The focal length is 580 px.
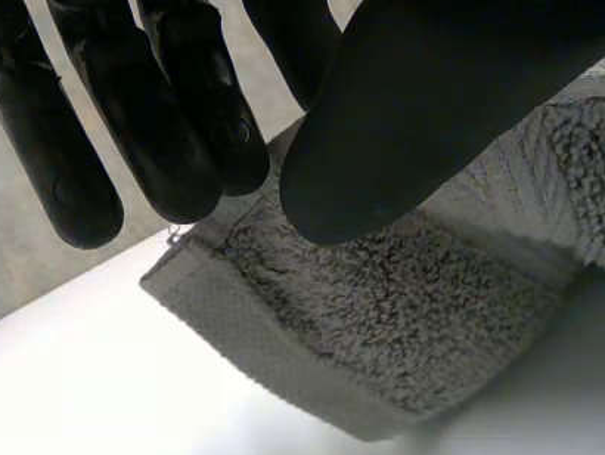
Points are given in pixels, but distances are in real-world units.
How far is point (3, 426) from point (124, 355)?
96 mm

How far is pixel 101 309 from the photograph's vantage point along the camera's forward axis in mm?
525

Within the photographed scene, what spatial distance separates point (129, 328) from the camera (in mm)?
462

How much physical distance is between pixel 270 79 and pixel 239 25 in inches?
2.65

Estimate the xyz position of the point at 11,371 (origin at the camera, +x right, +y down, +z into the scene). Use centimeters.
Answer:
(-25.1, 12.4, 47.7)

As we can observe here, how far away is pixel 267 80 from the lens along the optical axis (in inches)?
25.95

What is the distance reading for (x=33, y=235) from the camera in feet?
2.030

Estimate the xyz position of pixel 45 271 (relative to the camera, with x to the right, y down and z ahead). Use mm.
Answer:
(-291, 49, 630)

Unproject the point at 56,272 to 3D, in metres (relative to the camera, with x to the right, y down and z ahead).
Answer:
(-0.278, 0.051, 0.633)

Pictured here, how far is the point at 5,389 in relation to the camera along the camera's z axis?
0.447 m

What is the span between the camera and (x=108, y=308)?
20.44 inches

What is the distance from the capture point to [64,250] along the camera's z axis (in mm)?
632

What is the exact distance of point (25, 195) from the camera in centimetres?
60.8

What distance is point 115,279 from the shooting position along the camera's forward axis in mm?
578
